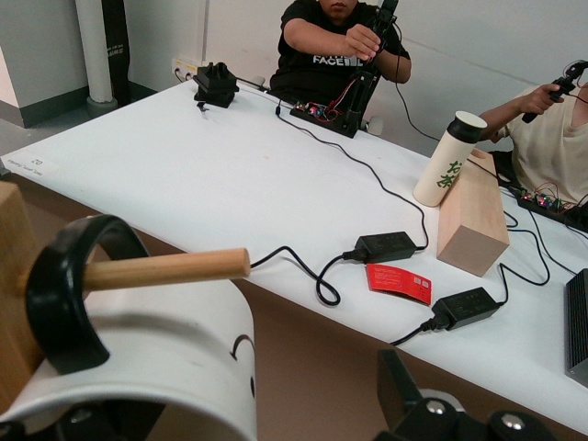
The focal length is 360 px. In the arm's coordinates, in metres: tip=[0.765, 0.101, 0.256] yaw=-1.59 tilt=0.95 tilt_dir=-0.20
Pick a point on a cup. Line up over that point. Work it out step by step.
Cup: pixel (138, 349)
Spot straight below the gripper: below the image
Offset right in the image ~ -0.053 m
Offset up in the image ~ -0.019 m (measured parallel to the ground, though from here the point appears above the landing spot)
Image right, in the arm's axes = (cos(yaw), sin(yaw)) = (cos(-1.59), sin(-1.59)) = (-0.019, -1.000)
Image up, in the arm's axes = (-sin(yaw), cos(yaw)) = (1.000, -0.019)
Move = offset right * image right + offset up * image up = -0.053 * (-0.019, -1.000) + (-0.019) * (1.000, -0.019) = (-0.018, 0.053) m
New position = tip + move = (0.765, 0.101) + (-0.018, 0.053) = (0.747, 0.154) m
Length of the move = sqrt((-0.018)**2 + 0.053**2) = 0.056 m
Already lined up (within 0.02 m)? 0.056 >= 0.02, so no
